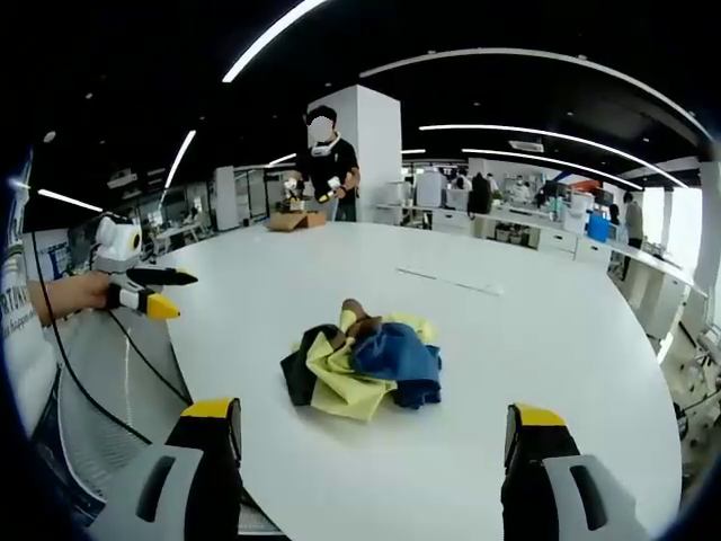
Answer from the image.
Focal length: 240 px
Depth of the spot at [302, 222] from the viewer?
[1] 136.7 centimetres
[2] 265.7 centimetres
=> 1
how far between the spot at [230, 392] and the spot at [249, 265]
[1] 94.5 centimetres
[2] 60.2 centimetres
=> 2
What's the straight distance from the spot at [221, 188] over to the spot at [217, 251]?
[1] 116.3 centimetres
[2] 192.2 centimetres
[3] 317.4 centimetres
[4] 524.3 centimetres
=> 4
